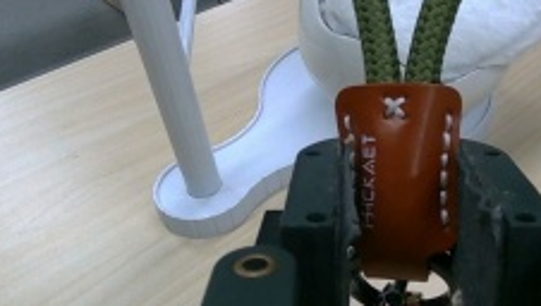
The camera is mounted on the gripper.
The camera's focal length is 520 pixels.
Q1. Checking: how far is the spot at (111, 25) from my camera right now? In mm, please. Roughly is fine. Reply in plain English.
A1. Somewhere near 1935 mm.

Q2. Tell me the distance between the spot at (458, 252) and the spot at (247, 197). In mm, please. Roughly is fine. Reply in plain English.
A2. The distance is about 221 mm.

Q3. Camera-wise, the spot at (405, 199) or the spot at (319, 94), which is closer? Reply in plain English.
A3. The spot at (405, 199) is closer to the camera.

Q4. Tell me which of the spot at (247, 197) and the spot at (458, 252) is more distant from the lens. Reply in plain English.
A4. The more distant is the spot at (247, 197).

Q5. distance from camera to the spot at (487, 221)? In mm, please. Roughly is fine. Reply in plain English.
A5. That's 77 mm.

